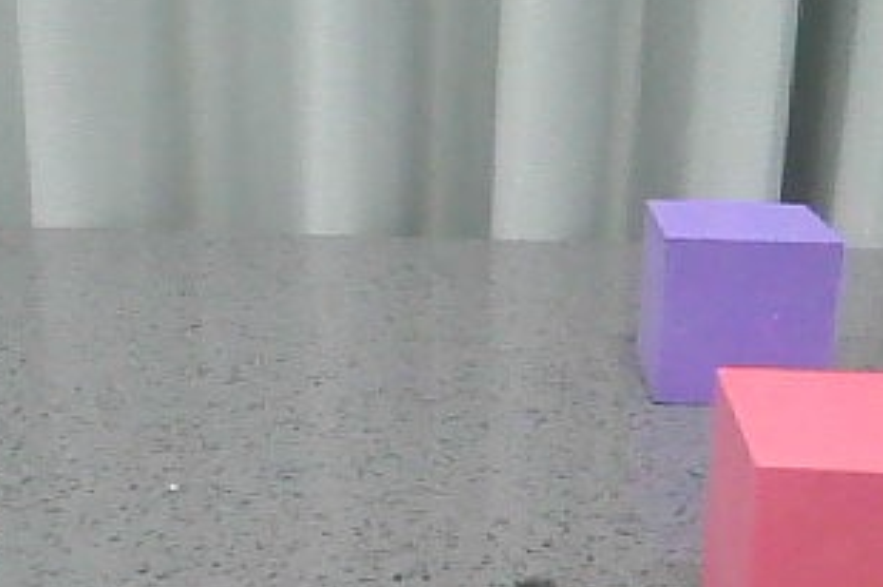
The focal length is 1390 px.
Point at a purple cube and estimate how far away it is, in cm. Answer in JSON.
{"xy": [742, 274], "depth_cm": 47.3}
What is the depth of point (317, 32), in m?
0.672
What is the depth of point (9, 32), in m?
0.686
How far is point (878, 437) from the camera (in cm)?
29.7
